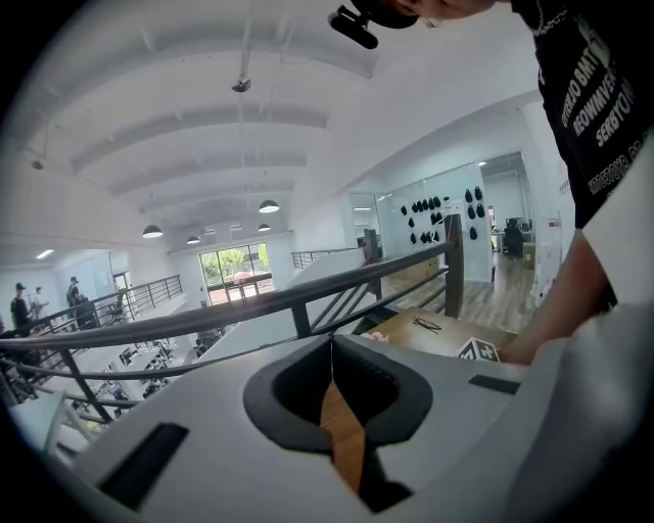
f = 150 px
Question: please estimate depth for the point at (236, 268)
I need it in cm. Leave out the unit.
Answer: 559.3

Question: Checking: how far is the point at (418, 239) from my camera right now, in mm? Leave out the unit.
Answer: 3491

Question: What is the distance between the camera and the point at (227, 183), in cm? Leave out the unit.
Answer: 390.4

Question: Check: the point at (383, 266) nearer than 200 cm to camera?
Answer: yes

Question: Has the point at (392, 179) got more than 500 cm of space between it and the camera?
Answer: no

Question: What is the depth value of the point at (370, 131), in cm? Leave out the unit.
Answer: 183.7

